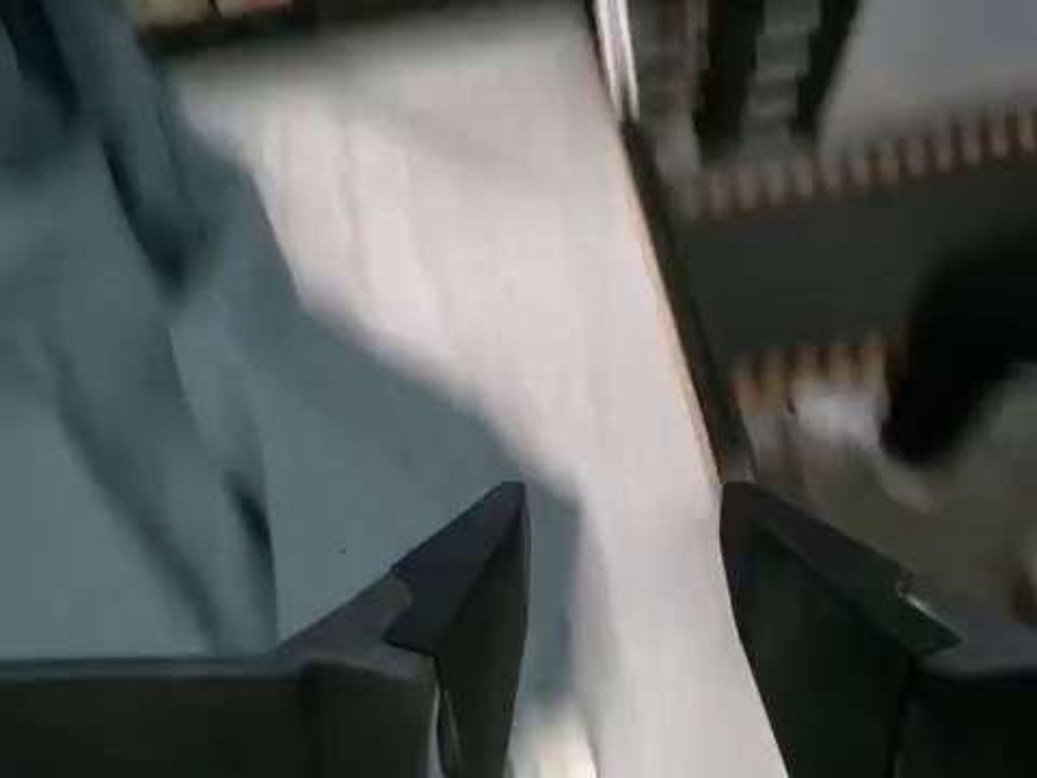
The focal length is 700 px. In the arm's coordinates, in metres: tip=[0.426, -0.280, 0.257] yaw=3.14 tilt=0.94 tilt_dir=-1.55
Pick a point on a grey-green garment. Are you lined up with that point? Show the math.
Grey-green garment: at (156, 467)
Spot straight below the gripper: (604, 741)
Offset right in the picture ≈ -0.204 m
Offset up in the picture ≈ 0.106 m
Picture right, in the arm's axes = (cos(yaw), sin(yaw)) = (cos(3.14), sin(3.14)) = (-1.000, 0.002)
Picture up, in the arm's axes = (-sin(yaw), cos(yaw)) = (-0.002, -1.000)
Move = offset right × picture right + offset up × picture up = -0.204 × (-1.000, 0.002) + 0.106 × (-0.002, -1.000) = (0.204, -0.106) m
New position = tip + move = (0.426, -0.280) + (0.204, -0.106) = (0.630, -0.386) m
Distance to move = √(0.204² + (-0.106)²) = 0.230 m
Lined up (within 0.02 m)? 0.230 ≥ 0.02, so no
